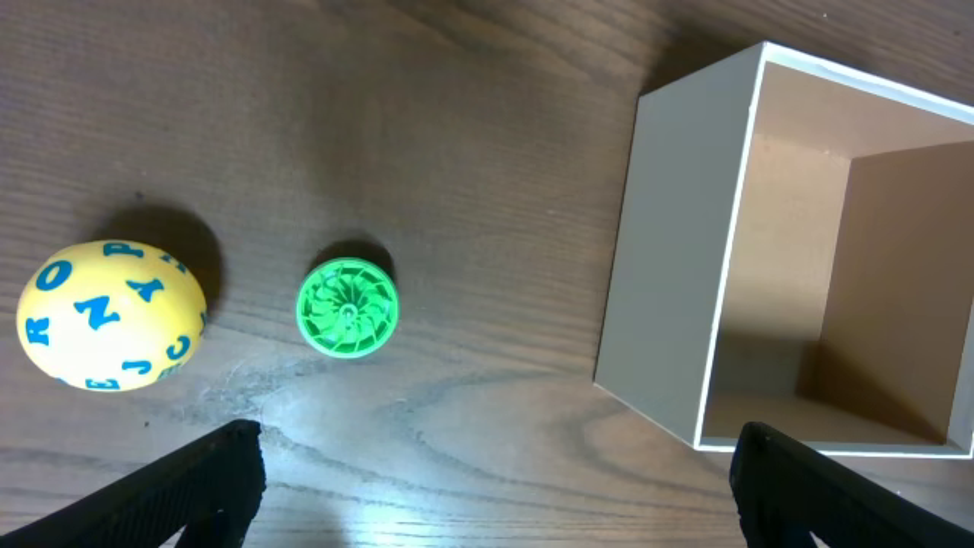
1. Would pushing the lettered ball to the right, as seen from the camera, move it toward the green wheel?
yes
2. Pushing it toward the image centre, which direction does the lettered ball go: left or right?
right
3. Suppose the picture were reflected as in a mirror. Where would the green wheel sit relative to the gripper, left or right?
right
